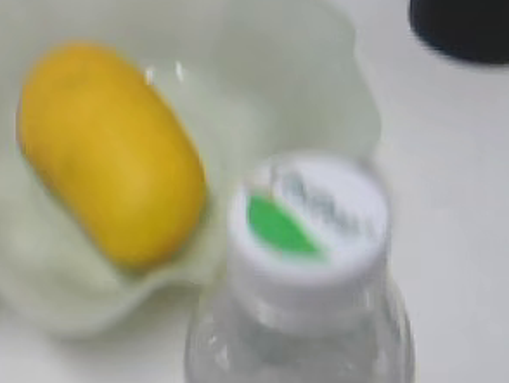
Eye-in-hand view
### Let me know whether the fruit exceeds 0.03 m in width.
Yes

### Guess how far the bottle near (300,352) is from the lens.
0.183 m

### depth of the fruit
0.335 m

